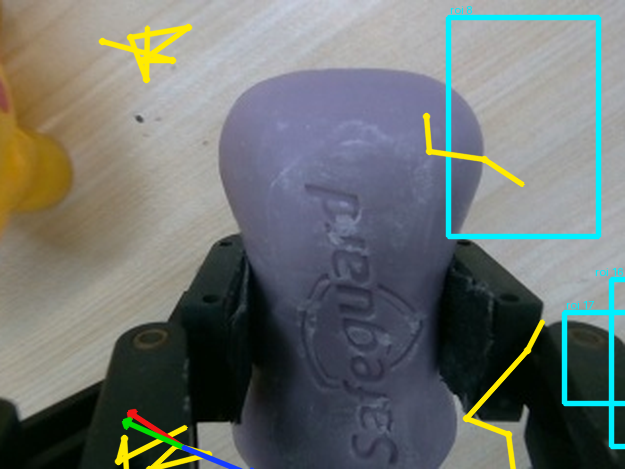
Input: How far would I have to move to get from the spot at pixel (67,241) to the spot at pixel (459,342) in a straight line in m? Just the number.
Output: 0.145
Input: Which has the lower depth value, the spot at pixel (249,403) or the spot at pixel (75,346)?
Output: spot at pixel (249,403)
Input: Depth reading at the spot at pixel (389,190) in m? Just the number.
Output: 0.068
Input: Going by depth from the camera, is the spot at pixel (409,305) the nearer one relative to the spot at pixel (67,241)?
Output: yes
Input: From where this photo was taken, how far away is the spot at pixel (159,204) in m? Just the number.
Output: 0.159
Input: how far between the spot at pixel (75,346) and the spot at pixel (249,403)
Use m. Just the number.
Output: 0.111
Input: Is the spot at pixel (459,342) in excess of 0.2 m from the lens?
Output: no
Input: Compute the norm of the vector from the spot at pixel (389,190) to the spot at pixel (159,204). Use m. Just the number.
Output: 0.115
